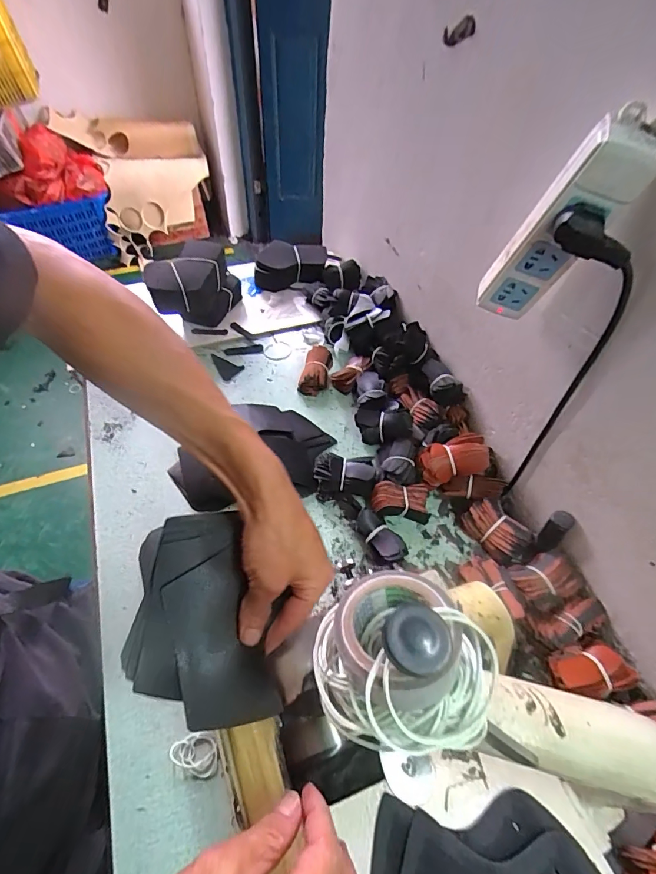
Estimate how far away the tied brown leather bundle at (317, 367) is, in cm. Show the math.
Edges: (320, 345), (309, 396)
True size ≈ 8.8 cm
Size in the image = √((320 − 309)² + (396 − 345)²) = 52 px
Focal length ≈ 420 px
Depth = focal length × true size / size in the image = 420 × 8.8 / 52 = 71.1 cm
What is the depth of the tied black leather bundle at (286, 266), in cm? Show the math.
Edges: (255, 266), (325, 266)
True size ≈ 14.1 cm
Size in the image = 325 − 255 = 70 px
Depth = focal length × true size / size in the image = 420 × 14.1 / 70 = 84.6 cm
